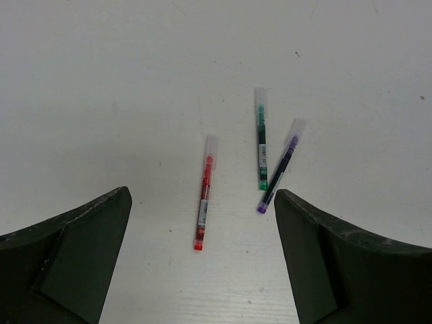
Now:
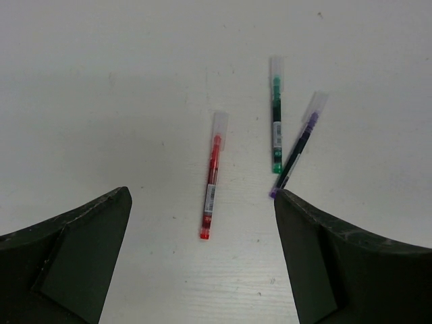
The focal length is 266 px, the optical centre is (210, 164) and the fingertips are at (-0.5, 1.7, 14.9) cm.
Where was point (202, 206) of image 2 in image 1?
[196, 219]
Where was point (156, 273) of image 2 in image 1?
[153, 283]
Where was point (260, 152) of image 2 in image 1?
[247, 171]
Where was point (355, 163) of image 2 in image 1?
[332, 181]
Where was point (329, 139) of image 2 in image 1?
[308, 159]
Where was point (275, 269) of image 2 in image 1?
[263, 278]
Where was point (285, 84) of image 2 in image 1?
[268, 111]
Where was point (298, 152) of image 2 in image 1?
[281, 171]
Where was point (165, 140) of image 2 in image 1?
[162, 160]
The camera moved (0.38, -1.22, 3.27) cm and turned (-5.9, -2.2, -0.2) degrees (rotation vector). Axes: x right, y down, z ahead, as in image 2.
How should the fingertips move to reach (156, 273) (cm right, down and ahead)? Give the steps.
In image 1: (153, 283)
Lens distortion: small
Without the rotation = (153, 283) rotated by (5.9, 2.2, 0.2) degrees = (165, 251)
Parallax in y = 251 − 273 = -22 px
Pixels from centre = 251 − 164 = 87 px
Depth = (focal length × move down − pixels from centre × move ahead) / parallax = (266 × (-1.22) − 87 × 3.27) / (-22) = (-324.52 − 284.49) / (-22) = -609.01 / (-22) = 27.7 cm
Right of the camera = (x − centre x) × depth / focal length = (156 − 210) × 27.7 / 266 = -5.6 cm
Down from the camera = (y − centre y) × depth / focal length = (273 − 164) × 27.7 / 266 = 11.4 cm
Offset = (right, down, depth) − fingertips = (-5.6, 11.4, 27.7) − (-0.5, 1.7, 14.9) = (-5.1, 9.7, 12.8) cm
Between the fingers? no
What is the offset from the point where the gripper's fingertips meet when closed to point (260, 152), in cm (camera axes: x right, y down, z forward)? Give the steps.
In image 1: (247, 171)
Lens distortion: small
Without the rotation = (247, 171) rotated by (5.9, 2.2, 0.2) degrees = (258, 144)
Parallax in y = 144 − 152 = -8 px, too small to triangulate
Depth by eye ≈ 30.3 cm
Right of the camera = (x − centre x) × depth / focal length = (260 − 210) × 30.3 / 266 = 5.7 cm
Down from the camera = (y − centre y) × depth / focal length = (152 − 164) × 30.3 / 266 = -1.4 cm
Offset = (right, down, depth) − fingertips = (5.7, -1.4, 30.3) − (-0.5, 1.7, 14.9) = (6.2, -3.1, 15.4) cm
Between the fingers? no
